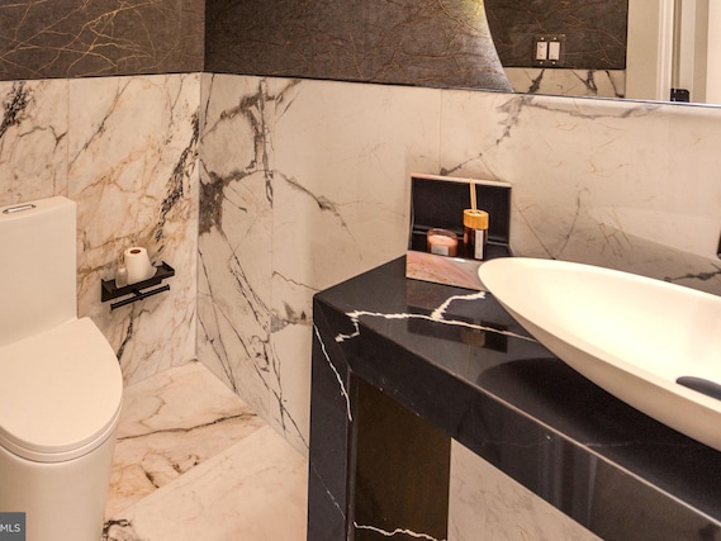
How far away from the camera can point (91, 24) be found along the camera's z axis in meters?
1.82

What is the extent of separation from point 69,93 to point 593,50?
65.2 inches

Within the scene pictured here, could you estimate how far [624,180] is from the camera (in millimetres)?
1103

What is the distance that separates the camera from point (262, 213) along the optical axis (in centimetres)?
196

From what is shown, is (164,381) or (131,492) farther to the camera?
(164,381)

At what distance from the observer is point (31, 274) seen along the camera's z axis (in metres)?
1.62

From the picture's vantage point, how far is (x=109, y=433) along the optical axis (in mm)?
1312

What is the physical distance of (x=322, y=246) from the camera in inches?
68.8

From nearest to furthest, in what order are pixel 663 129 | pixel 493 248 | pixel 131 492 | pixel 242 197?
pixel 663 129, pixel 493 248, pixel 131 492, pixel 242 197

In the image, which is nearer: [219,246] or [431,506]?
[431,506]

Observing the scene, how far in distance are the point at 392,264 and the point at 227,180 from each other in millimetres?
1073

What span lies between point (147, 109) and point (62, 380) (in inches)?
43.9

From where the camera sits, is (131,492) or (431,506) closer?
(431,506)

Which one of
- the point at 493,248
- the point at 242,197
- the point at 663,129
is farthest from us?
the point at 242,197

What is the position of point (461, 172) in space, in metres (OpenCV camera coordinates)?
(0.25, -0.25, 1.34)

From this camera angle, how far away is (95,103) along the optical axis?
1.88m

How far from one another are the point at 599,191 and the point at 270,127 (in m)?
1.15

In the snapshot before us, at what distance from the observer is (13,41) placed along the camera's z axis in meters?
1.65

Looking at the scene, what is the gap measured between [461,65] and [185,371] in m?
1.79

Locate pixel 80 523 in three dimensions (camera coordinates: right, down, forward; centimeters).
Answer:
(-70, 64, 130)

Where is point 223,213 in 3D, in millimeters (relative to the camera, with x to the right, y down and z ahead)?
(-570, -237, 2178)

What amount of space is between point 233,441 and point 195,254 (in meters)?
0.85

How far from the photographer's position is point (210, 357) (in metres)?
2.40
